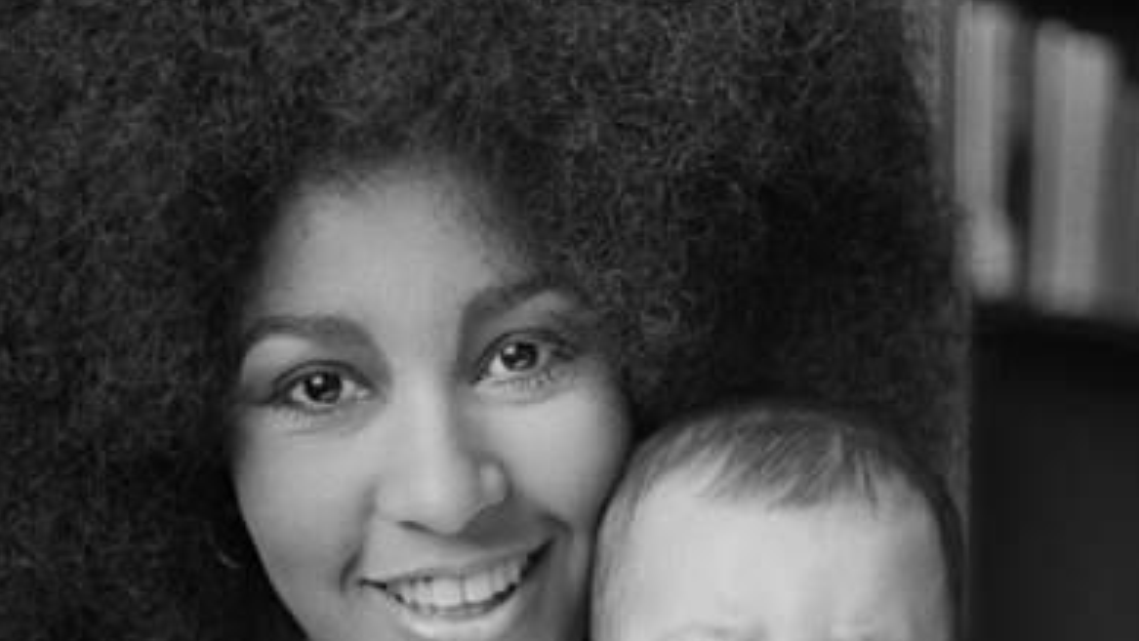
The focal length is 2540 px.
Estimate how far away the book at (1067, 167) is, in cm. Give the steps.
Edges: (1080, 31), (1069, 312)
Real size ≈ 34.6 cm
Size in pixels = sqrt((1080 - 1069)^2 + (312 - 31)^2) = 281 px
Distance from the camera = focal length * real size / size in pixels = 2540 * 34.6 / 281 = 312.8 cm
